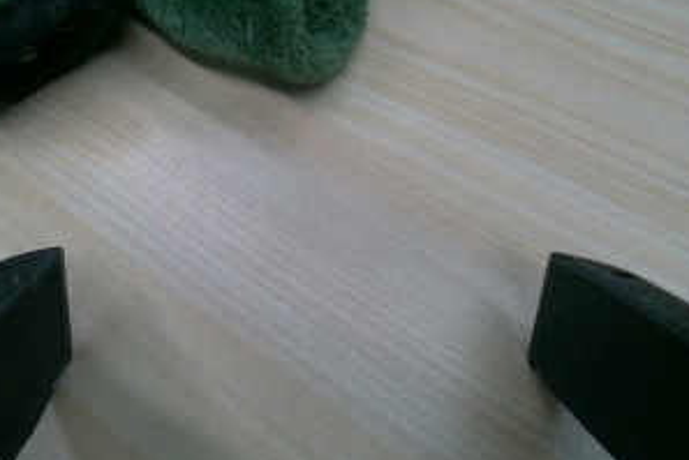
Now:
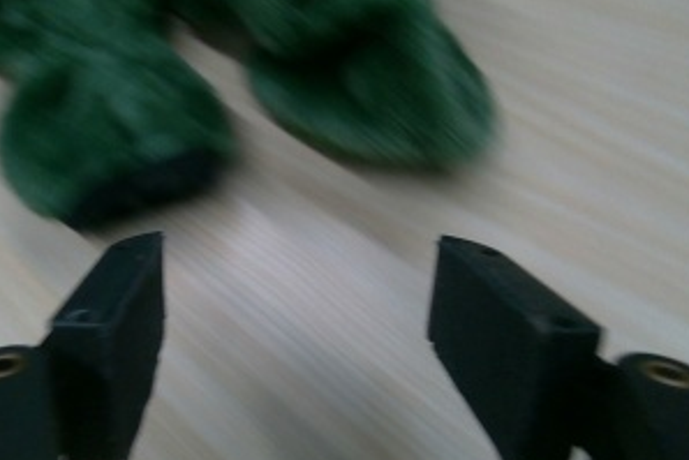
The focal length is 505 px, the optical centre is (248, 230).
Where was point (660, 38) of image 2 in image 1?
out of view
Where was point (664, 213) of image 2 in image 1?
[546, 69]
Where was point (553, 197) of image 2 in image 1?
[432, 57]
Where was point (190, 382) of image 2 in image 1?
hidden
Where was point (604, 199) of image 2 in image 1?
[485, 57]
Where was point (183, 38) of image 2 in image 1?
out of view
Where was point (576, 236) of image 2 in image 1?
[455, 96]
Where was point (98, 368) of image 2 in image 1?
on the gripper
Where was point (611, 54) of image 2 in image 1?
out of view
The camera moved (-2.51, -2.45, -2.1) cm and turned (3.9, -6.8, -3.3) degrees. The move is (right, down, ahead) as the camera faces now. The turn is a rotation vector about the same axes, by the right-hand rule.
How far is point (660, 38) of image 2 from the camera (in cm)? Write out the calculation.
Same point in image 1: out of view, so can't triangulate
Estimated depth ≈ 18.5 cm
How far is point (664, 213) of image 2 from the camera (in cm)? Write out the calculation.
Same point in image 1: (546, 69)
Lens distortion: small
With the camera's turn undone = (546, 69) rotated by (-3.9, 6.8, 3.3) degrees = (635, 115)
Disparity in y = 115 − 213 = -98 px
Pixels from centre = 115 − 230 = -115 px
Depth = (focal length × move down − pixels from centre × move ahead) / disparity = (505 × (-2.45) − (-115) × (-2.1)) / (-98) = (-1237.25 − 241.5) / (-98) = -1478.75 / (-98) = 15.1 cm
